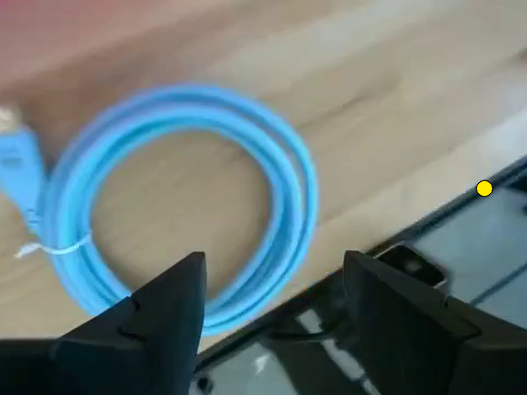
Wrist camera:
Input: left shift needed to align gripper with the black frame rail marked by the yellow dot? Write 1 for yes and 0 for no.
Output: 0
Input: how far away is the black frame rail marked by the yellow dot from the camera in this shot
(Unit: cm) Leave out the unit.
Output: 28.1
